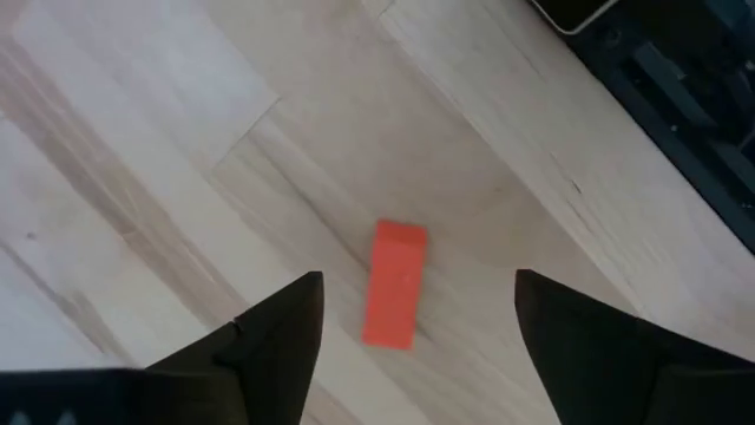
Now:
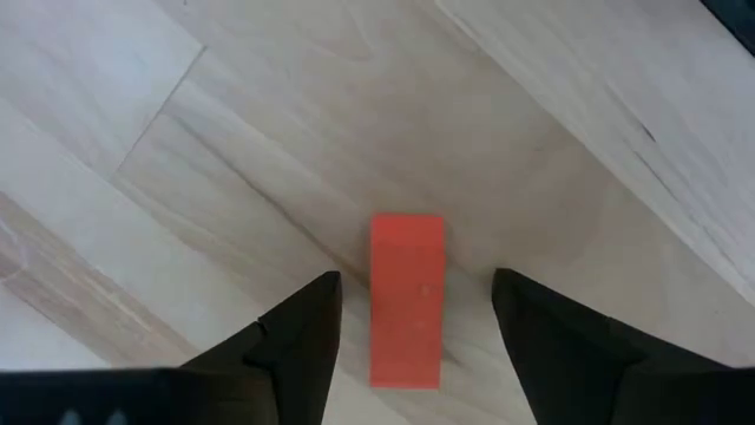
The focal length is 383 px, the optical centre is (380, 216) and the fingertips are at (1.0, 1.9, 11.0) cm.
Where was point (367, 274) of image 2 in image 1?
[368, 262]
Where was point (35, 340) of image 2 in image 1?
[139, 280]
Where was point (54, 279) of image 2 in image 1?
[157, 239]
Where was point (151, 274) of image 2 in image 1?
[223, 243]
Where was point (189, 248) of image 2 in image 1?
[250, 229]
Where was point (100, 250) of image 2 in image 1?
[190, 223]
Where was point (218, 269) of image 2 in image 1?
[269, 246]
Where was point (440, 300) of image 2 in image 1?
[417, 287]
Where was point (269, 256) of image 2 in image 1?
[304, 243]
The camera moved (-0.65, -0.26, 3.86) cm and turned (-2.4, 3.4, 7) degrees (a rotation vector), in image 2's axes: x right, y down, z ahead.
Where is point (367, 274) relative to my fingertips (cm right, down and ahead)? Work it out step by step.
Match in image 1: (368, 262)
Lens distortion: small
With the camera's turn undone = (368, 262) rotated by (2.4, -3.4, -7) degrees = (350, 248)
Parallax in y = 248 - 274 = -26 px
Pixels from centre = 248 - 216 = 32 px
Depth = (focal length × move down - pixels from centre × move ahead) / parallax = (383 × (-0.26) - 32 × 3.86) / (-26) = (-99.58 - 123.52) / (-26) = -223.1 / (-26) = 8.6 cm
Right of the camera = (x - centre x) × depth / focal length = (367 - 380) × 8.6 / 383 = -0.3 cm
Down from the camera = (y - centre y) × depth / focal length = (274 - 216) × 8.6 / 383 = 1.3 cm
From the fingertips = (right, down, depth) - fingertips = (-0.3, 1.3, 8.6) - (1.0, 1.9, 11.0) = (-1.3, -0.6, -2.4) cm
If I closed now, would that point be between the fingertips? maybe
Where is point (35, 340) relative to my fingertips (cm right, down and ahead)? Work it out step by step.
Match in image 1: (139, 280)
Lens distortion: small
With the camera's turn undone = (139, 280) rotated by (2.4, -3.4, -7) degrees = (117, 297)
Parallax in x = 117 - 35 = 82 px
Pixels from centre = 117 - 380 = -263 px
Depth = (focal length × move right - pixels from centre × move ahead) / parallax = (383 × (-0.65) - (-263) × 3.86) / 82 = (-248.95 - (-1015.18)) / 82 = 766.23 / 82 = 9.3 cm
Right of the camera = (x - centre x) × depth / focal length = (35 - 380) × 9.3 / 383 = -8.4 cm
Down from the camera = (y - centre y) × depth / focal length = (340 - 216) × 9.3 / 383 = 3.0 cm
From the fingertips = (right, down, depth) - fingertips = (-8.4, 3.0, 9.3) - (1.0, 1.9, 11.0) = (-9.4, 1.1, -1.7) cm
If I closed now, would that point be between the fingertips? no
